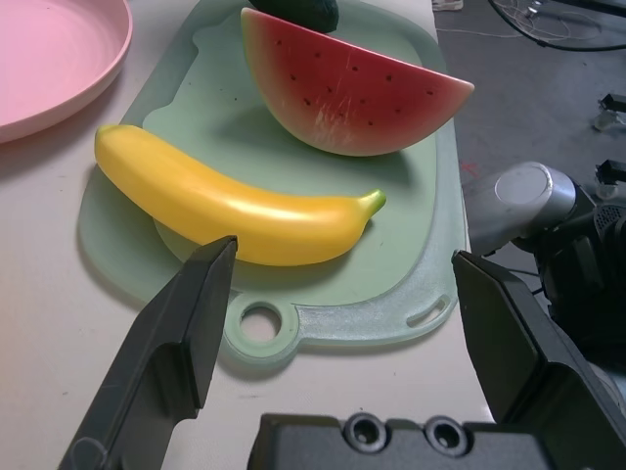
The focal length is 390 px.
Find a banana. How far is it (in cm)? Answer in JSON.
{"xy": [234, 211], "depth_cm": 17.4}
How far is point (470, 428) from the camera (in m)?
0.062
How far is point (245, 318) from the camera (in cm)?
18.2
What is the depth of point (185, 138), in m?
0.235
